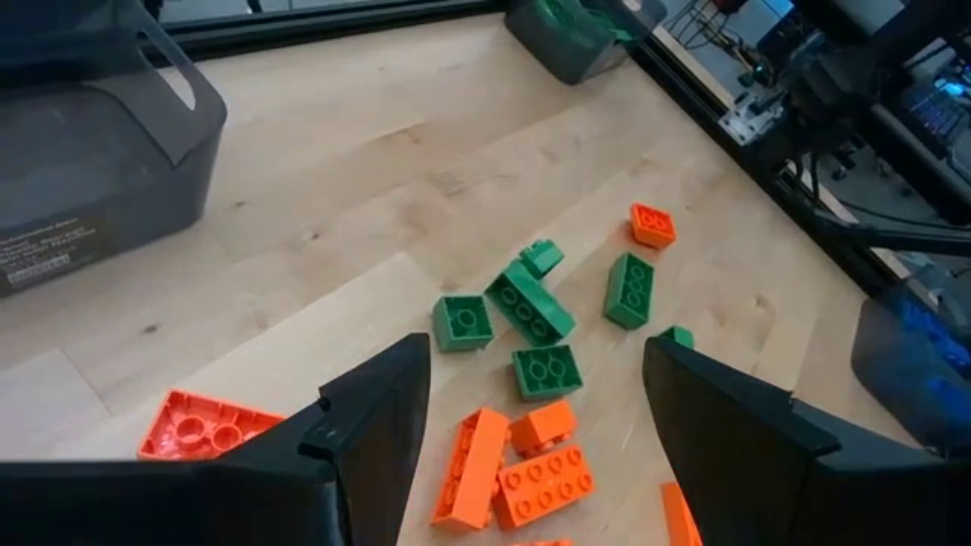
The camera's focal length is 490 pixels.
To bring the grey bin at pixel column 109, row 144 to the middle of the view, should the image content be dragged right or left? Answer in JSON. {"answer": "right"}
Printing this photo line by line beginning at the top, would the green brick at pixel column 527, row 304 start printing earlier than the orange brick at pixel column 548, row 483? Answer in JSON. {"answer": "yes"}
